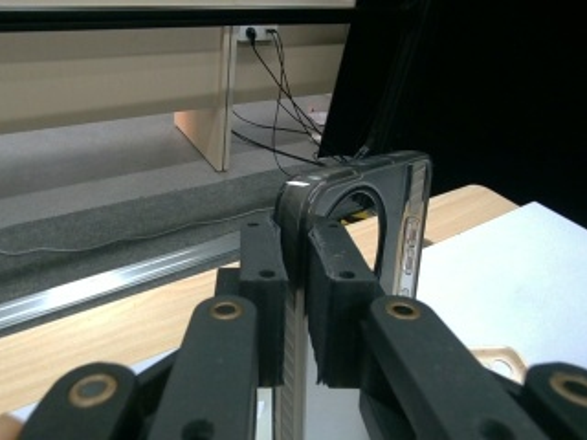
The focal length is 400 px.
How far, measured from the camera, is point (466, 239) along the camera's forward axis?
22.67 inches

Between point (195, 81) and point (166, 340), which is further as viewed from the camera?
point (195, 81)

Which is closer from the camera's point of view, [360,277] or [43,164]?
[360,277]

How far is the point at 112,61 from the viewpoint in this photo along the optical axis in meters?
1.343

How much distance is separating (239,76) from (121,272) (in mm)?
911

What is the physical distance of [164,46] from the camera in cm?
140.8

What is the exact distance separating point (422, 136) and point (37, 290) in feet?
4.628

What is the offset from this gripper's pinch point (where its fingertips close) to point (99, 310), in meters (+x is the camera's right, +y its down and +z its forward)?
(-0.208, 0.091, 0.298)

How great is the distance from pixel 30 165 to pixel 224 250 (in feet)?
3.428

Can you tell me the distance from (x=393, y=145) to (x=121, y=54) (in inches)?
41.35

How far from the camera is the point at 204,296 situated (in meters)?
0.450

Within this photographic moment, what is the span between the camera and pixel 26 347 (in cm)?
36.4

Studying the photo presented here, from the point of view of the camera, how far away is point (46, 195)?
156.2 centimetres

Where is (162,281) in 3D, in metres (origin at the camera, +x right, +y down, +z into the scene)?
(-0.439, 0.206, 1.298)

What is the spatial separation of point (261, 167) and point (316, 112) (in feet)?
1.513

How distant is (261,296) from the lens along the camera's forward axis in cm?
7.8

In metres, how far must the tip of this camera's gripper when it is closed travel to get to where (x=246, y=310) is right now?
0.044

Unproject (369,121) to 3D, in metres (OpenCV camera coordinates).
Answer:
(0.294, -0.384, 1.590)

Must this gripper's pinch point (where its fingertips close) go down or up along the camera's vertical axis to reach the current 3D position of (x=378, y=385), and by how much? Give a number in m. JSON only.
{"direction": "down", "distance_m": 0.022}

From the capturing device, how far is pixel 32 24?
86.5 cm

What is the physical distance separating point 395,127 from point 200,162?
0.921 meters

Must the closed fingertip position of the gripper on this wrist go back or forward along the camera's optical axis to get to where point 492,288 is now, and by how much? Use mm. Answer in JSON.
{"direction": "forward", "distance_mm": 388}

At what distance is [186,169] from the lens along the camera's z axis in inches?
72.72

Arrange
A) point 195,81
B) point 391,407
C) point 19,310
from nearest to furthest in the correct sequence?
point 391,407, point 19,310, point 195,81

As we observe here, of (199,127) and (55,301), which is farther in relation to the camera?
(199,127)

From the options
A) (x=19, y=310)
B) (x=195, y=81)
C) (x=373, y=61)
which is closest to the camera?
(x=19, y=310)

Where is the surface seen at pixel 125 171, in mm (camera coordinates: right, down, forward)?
(-775, -225, 1774)
